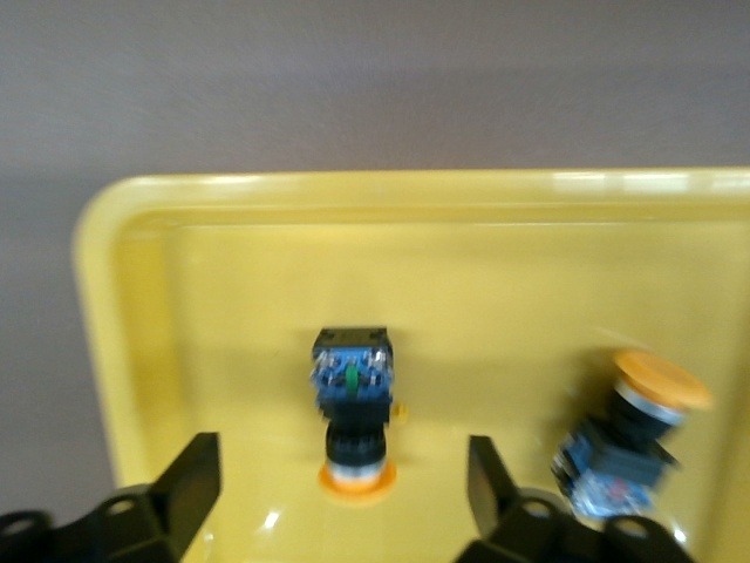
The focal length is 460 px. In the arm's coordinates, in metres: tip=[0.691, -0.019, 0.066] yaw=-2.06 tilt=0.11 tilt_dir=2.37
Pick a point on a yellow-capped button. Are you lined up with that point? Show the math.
Yellow-capped button: pixel (354, 411)
Spot straight below the gripper: (355, 399)
Gap right in the image ≈ 0.000 m
Gap up in the image ≈ -0.006 m
Image right, in the arm's axes = (cos(yaw), sin(yaw)) = (cos(-2.06), sin(-2.06)) = (-0.470, -0.883)
Image up, in the arm's axes = (-sin(yaw), cos(yaw)) = (0.883, -0.470)
Move = gap right × image right + gap up × image up = 0.000 × (-0.470, -0.883) + (-0.006) × (0.883, -0.470) = (-0.005, 0.003) m
Goal = tip + move = (0.691, -0.019) + (-0.005, 0.003) = (0.686, -0.016) m
Length of the move = √((-0.005)² + 0.003²) = 0.006 m
Lined up (within 0.02 m)? 0.006 < 0.02, so yes
